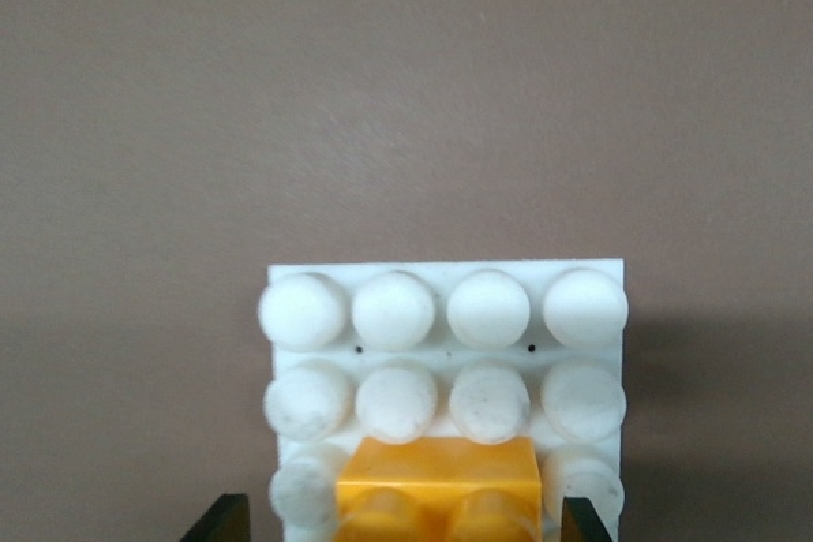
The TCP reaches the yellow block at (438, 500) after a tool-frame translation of 1.0 cm right, 0.3 cm up and 0.1 cm back.
